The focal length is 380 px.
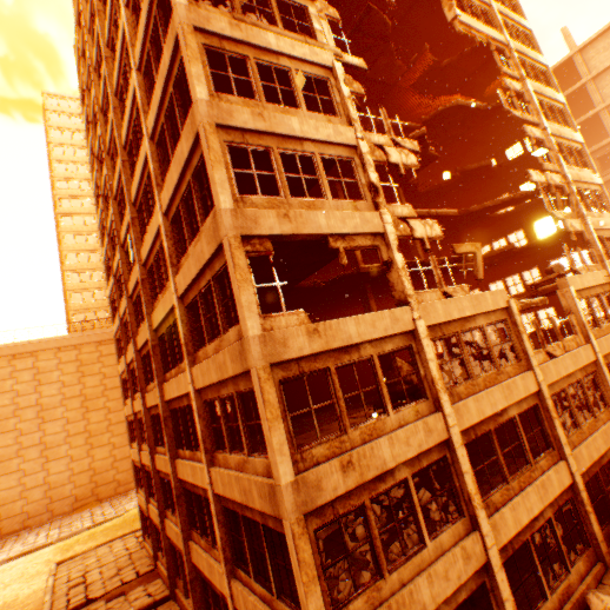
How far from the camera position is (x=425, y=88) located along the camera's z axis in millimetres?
23607

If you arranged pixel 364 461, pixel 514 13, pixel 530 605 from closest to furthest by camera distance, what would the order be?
1. pixel 364 461
2. pixel 530 605
3. pixel 514 13

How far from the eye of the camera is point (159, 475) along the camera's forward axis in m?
20.0

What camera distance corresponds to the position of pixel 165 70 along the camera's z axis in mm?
11111

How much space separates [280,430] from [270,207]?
527cm

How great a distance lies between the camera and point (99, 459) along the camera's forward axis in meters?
44.5

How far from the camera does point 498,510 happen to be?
10.4m

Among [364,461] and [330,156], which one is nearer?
[364,461]

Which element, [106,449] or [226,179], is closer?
[226,179]

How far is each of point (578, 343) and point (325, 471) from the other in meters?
13.3

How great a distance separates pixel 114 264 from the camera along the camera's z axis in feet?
83.9

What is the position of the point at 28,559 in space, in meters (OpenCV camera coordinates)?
(-20.29, 18.76, 30.61)

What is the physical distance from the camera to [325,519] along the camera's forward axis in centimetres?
803

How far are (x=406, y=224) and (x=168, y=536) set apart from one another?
61.1 ft

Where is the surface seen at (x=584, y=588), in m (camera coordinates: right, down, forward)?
(8.25, 8.30, 11.06)

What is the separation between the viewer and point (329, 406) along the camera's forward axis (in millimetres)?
19957

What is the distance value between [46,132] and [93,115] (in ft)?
160

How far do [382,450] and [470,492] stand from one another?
3010 mm

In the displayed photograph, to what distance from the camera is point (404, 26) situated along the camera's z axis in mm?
21966

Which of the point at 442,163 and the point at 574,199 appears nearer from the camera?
the point at 574,199

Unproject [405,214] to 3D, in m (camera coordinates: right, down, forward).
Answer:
(3.34, -2.98, 12.03)

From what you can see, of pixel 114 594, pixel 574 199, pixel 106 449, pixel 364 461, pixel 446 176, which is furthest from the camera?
pixel 106 449

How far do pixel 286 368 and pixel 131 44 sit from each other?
46.8 ft
